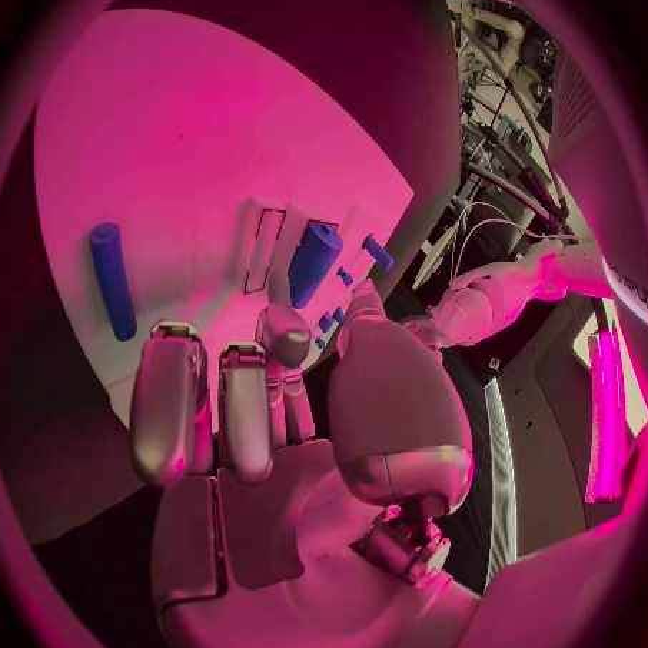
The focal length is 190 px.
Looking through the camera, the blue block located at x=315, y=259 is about 0.139 m away.
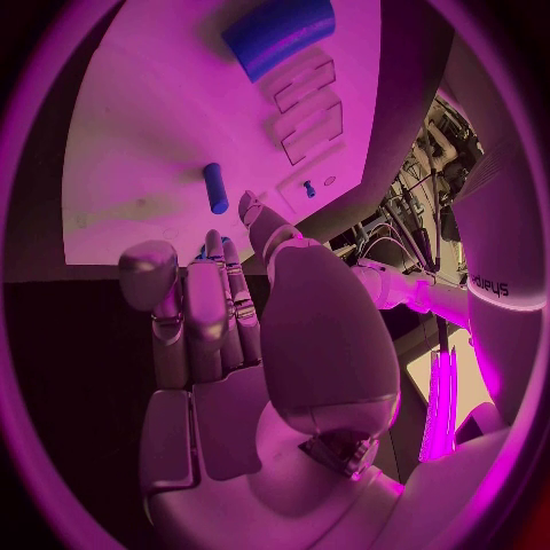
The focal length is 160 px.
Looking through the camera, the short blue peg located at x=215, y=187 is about 0.117 m away.
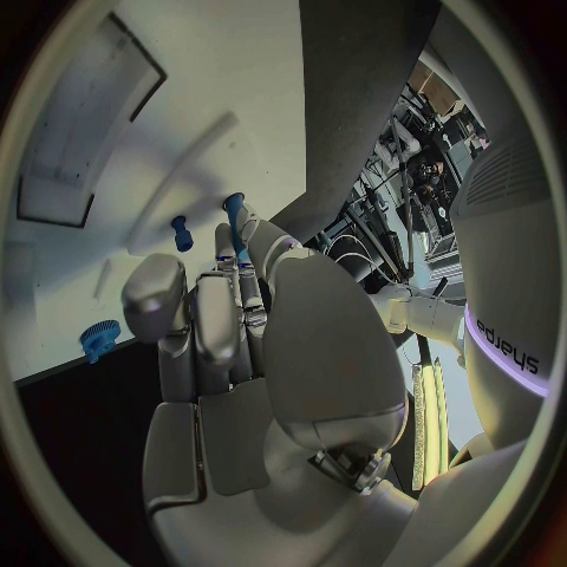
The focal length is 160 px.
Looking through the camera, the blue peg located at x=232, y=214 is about 0.122 m away.
